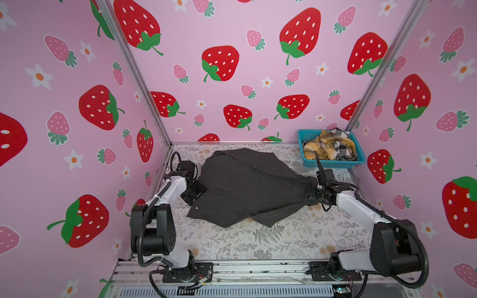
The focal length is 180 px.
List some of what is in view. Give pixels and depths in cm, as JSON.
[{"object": "yellow plaid shirt", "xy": [322, 147], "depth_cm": 108.1}]
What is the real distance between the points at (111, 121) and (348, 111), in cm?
121.5
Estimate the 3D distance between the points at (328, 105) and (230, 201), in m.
0.784
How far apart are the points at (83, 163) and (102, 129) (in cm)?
16.1
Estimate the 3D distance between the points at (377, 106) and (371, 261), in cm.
79.9
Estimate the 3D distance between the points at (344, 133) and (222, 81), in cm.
79.5
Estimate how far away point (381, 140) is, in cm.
90.9
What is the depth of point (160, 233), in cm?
45.4
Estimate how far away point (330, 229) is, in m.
0.868
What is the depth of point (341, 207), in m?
0.613
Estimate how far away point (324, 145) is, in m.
1.085
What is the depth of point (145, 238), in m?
0.461
